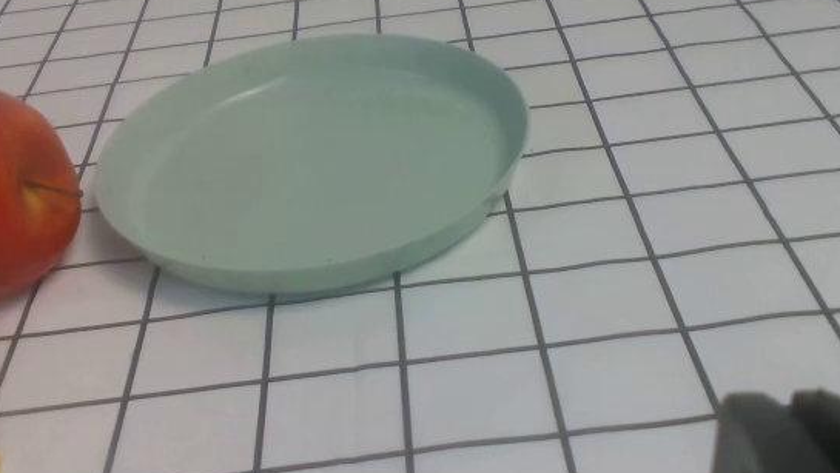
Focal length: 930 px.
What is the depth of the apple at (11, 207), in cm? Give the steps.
Real span ≈ 7.6 cm
Edges: (11, 97), (11, 295)
Span in the image = 295 − 97 = 198 px
Distance from the camera = focal length × real span ÷ span in the image = 930 × 7.6 ÷ 198 = 35.7 cm
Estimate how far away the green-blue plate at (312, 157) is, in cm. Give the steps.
Real span ≈ 18.5 cm
Edges: (96, 198), (527, 137)
Span in the image = √((527 − 96)² + (198 − 137)²) = 435 px
Distance from the camera = focal length × real span ÷ span in the image = 930 × 18.5 ÷ 435 = 39.6 cm
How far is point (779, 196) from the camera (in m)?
0.385
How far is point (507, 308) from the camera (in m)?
0.350
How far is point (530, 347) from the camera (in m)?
0.335
